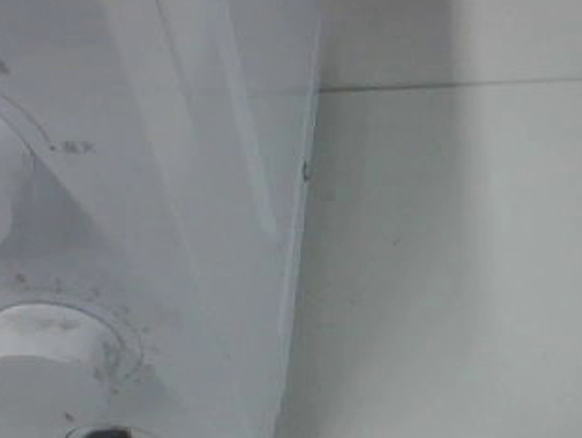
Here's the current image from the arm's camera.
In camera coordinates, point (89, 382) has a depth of 26 centimeters.
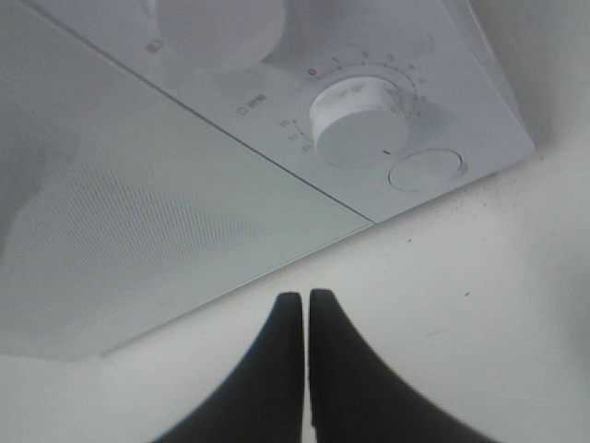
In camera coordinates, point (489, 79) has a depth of 18 centimeters.
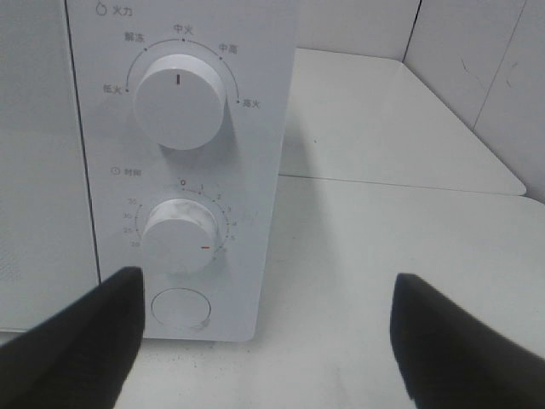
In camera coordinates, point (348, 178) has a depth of 50 centimeters.
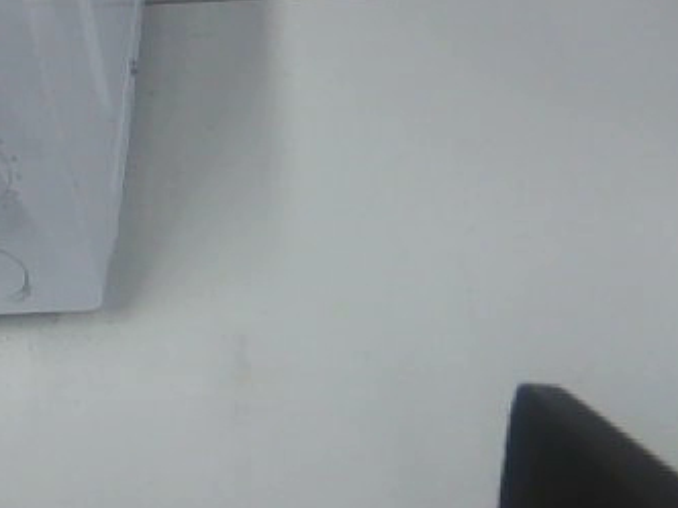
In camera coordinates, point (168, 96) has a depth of 54 centimeters.
